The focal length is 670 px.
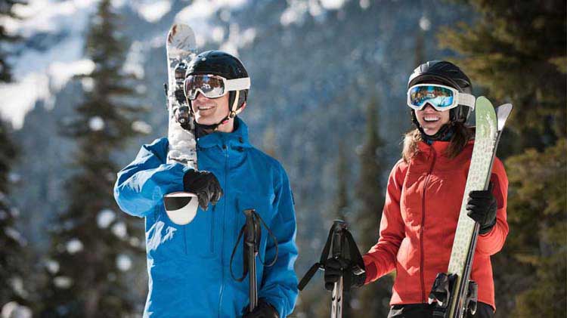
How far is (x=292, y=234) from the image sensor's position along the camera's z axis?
3.69 m

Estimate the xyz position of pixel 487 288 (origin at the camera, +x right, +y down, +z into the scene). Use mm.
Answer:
(1133, 719, 3717)

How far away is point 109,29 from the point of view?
23.5 m

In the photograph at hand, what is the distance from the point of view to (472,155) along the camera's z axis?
3.64 meters

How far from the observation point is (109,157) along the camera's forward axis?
935 inches

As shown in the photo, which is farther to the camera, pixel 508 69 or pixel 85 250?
pixel 85 250

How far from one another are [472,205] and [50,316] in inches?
832

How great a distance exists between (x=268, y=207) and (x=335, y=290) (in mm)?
732

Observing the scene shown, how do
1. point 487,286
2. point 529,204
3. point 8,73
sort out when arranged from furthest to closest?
1. point 8,73
2. point 529,204
3. point 487,286

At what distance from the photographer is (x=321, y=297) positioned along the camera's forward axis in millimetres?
53469

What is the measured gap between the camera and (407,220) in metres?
3.95

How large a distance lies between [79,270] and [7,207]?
3147 mm

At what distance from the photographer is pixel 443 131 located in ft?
13.1

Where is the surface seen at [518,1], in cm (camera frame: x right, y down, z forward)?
(325, -218, 926)

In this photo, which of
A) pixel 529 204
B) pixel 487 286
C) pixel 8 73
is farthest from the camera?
pixel 8 73

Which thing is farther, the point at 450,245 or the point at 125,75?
the point at 125,75

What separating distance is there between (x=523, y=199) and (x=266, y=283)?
4.98 metres

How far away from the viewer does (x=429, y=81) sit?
157 inches

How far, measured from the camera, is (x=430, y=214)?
3.83 metres

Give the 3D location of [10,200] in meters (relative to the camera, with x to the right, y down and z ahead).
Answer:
(-8.48, 1.29, 20.72)

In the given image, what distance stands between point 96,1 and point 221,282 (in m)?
22.6

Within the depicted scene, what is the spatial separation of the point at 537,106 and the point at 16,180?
54.0 feet

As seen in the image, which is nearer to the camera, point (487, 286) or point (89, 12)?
point (487, 286)
